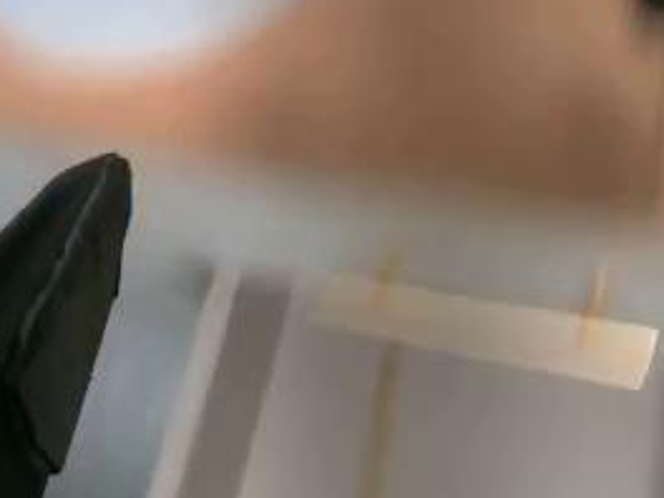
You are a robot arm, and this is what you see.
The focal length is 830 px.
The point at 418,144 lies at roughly 26.2 cm from the camera.
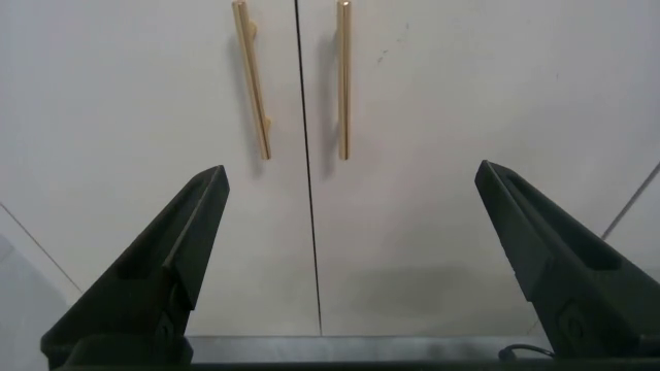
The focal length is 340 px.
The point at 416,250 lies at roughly 48.1 cm from the camera.
